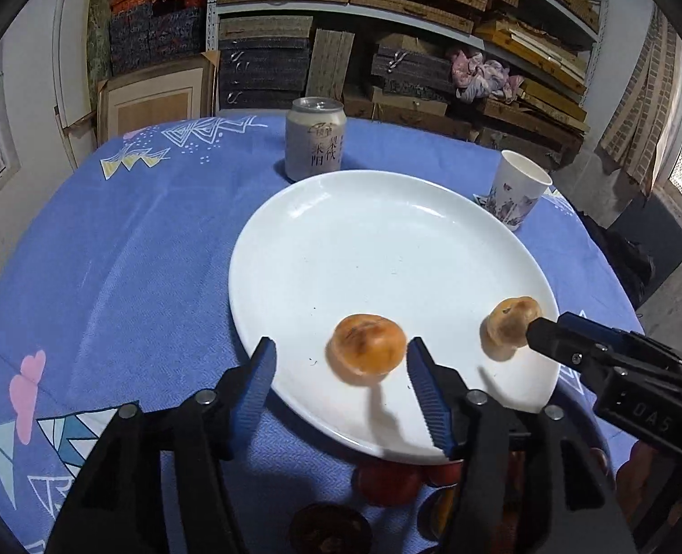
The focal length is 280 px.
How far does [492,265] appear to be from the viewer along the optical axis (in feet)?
0.780

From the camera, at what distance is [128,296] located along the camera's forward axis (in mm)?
172

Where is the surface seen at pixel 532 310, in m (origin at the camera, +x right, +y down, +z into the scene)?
(0.139, 0.024, 0.166)

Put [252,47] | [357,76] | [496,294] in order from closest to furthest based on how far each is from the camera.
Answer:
[496,294] < [252,47] < [357,76]

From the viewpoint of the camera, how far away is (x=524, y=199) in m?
0.255

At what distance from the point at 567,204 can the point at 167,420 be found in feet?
2.039

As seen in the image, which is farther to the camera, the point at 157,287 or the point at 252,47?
the point at 252,47

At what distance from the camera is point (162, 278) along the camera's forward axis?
0.617 ft

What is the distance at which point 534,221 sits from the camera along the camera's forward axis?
328mm

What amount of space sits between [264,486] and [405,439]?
0.263 ft

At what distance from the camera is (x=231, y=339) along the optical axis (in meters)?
0.168

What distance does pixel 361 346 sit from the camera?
5.48 inches

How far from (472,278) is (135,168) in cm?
43.1

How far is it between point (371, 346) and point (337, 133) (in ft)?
0.709

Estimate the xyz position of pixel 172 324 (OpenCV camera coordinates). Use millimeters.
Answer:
(-118, 33, 166)

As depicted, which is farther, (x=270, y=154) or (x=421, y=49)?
(x=421, y=49)

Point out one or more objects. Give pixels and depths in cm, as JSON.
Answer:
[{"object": "white plate", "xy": [381, 230], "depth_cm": 24.6}]

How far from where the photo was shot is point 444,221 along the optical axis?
26.1cm
